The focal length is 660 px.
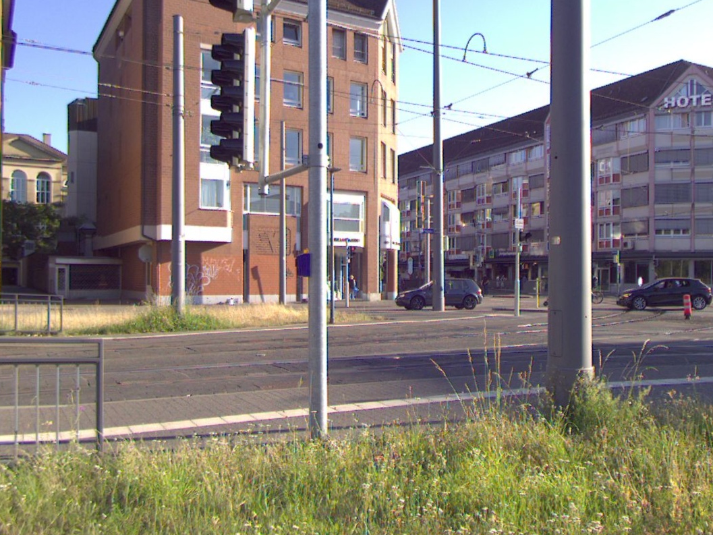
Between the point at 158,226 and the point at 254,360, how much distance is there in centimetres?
2506

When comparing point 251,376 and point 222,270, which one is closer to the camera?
point 251,376

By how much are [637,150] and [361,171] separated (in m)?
33.0

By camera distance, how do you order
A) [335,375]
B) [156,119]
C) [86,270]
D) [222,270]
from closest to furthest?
[335,375]
[156,119]
[222,270]
[86,270]

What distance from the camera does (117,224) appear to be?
39.0 m

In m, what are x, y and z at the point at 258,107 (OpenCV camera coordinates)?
(-1.07, -1.68, 7.25)

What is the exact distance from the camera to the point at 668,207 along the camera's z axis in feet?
195

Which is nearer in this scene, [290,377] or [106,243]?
[290,377]

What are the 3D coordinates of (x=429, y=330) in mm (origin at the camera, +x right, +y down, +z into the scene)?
(1733, 1448, 15890)

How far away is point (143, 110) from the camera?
34.5 metres

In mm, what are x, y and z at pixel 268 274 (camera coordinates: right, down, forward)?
(-5039, 354, 37813)

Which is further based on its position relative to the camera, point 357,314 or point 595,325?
point 357,314

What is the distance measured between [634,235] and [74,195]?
192ft

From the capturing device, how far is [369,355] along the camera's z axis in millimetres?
11292

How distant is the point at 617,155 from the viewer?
63.1 meters

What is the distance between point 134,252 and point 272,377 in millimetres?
32113

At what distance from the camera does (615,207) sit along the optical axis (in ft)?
209

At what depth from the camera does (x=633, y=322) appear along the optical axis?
63.0 ft

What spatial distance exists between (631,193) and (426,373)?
193ft

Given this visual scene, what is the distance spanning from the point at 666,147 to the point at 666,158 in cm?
100

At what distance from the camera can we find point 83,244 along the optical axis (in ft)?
160

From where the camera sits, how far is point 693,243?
58.7 metres

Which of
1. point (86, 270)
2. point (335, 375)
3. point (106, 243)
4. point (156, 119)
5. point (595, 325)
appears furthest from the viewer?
point (86, 270)
